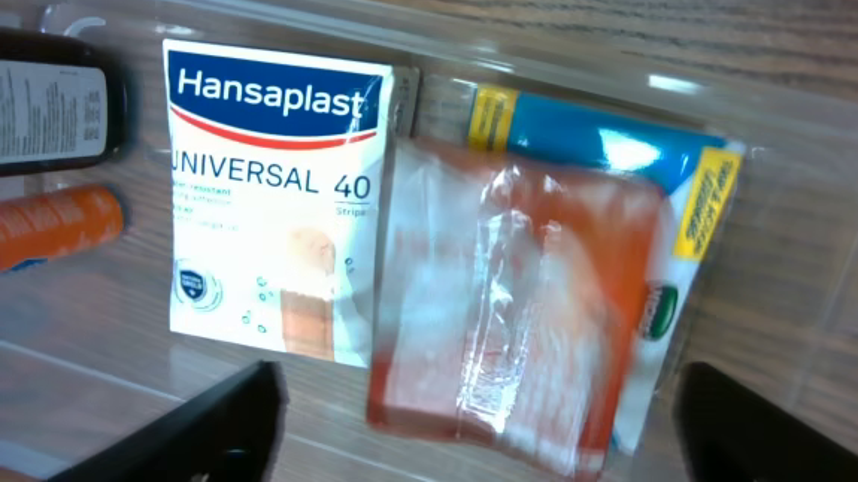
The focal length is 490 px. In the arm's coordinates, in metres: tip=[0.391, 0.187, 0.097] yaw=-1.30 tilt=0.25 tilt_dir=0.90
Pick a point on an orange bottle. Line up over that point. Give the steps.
Orange bottle: at (57, 223)
Where the gripper would land: (495, 305)
Error right in the picture ≈ -0.183 m
Error up in the picture ≈ 0.006 m
Picture right, in the arm's axes = (cos(yaw), sin(yaw)) = (cos(-1.30), sin(-1.30)) = (0.267, -0.964)
Picture up, in the arm's axes = (-sin(yaw), cos(yaw)) = (0.964, 0.267)
Move = error right · picture right + error up · picture up = -0.183 · (0.267, -0.964) + 0.006 · (0.964, 0.267) = (-0.043, 0.178) m
Target = tip + move = (0.391, 0.187) + (-0.043, 0.178) = (0.348, 0.365) m
Length of the move = √((-0.043)² + 0.178²) = 0.183 m
Lined up before the move (within 0.02 m)? 0.183 ≥ 0.02, so no
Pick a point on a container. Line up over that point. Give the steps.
Container: at (821, 315)
Where the gripper would land: (495, 305)
Error right in the picture ≈ 0.117 m
Error up in the picture ≈ -0.022 m
Picture right, in the arm's axes = (cos(yaw), sin(yaw)) = (cos(-1.30), sin(-1.30)) = (0.267, -0.964)
Picture up, in the arm's axes = (-sin(yaw), cos(yaw)) = (0.964, 0.267)
Move = error right · picture right + error up · picture up = 0.117 · (0.267, -0.964) + (-0.022) · (0.964, 0.267) = (0.010, -0.119) m
Target = tip + move = (0.391, 0.187) + (0.010, -0.119) = (0.401, 0.068) m
Length of the move = √(0.010² + (-0.119)²) = 0.119 m
Lined up before the move (within 0.02 m)? 0.119 ≥ 0.02, so no
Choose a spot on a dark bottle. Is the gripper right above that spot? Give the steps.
Dark bottle: at (61, 79)
Where the gripper would land: (495, 305)
Error right in the picture ≈ -0.165 m
Error up in the picture ≈ 0.062 m
Picture right, in the arm's axes = (cos(yaw), sin(yaw)) = (cos(-1.30), sin(-1.30)) = (0.267, -0.964)
Picture up, in the arm's axes = (-sin(yaw), cos(yaw)) = (0.964, 0.267)
Move = error right · picture right + error up · picture up = -0.165 · (0.267, -0.964) + 0.062 · (0.964, 0.267) = (0.016, 0.176) m
Target = tip + move = (0.391, 0.187) + (0.016, 0.176) = (0.407, 0.363) m
Length of the move = √(0.016² + 0.176²) = 0.177 m
Lined up (within 0.02 m)? 0.177 ≥ 0.02, so no
